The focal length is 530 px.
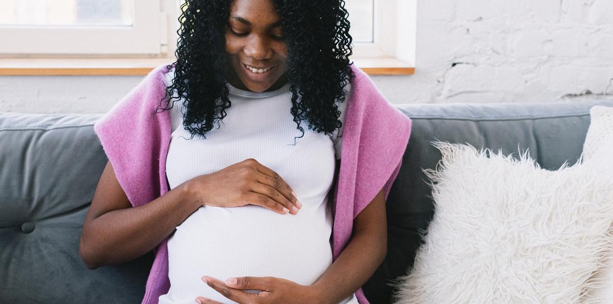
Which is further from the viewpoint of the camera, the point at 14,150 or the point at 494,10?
the point at 494,10

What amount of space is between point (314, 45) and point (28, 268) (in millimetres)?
801

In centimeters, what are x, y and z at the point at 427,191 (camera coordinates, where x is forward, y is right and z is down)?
(129, 29, 10)

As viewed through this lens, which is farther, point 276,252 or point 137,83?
point 137,83

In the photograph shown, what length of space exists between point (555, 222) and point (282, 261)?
53 centimetres

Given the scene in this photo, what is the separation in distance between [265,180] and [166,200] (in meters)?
0.21

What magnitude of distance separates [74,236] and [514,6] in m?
1.42

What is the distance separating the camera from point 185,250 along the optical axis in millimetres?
1058

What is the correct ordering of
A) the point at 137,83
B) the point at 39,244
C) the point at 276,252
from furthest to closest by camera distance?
the point at 137,83 > the point at 39,244 > the point at 276,252

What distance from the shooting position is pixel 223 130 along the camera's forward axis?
1128mm

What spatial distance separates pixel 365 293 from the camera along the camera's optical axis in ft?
4.26

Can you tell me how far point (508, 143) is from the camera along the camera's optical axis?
4.35 feet

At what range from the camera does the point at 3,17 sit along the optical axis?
5.71 ft

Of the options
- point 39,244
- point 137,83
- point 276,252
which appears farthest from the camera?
point 137,83

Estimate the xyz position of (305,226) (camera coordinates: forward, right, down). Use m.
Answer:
(1.08, 0.00, 0.15)

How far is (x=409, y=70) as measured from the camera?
5.47 ft

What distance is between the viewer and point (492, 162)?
117cm

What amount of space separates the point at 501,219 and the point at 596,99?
31.2 inches

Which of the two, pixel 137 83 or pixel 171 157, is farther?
pixel 137 83

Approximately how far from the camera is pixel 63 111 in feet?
5.21

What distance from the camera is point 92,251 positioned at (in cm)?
112

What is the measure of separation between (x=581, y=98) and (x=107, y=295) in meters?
1.54

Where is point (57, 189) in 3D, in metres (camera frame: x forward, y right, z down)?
(1.20, -0.56, 0.08)
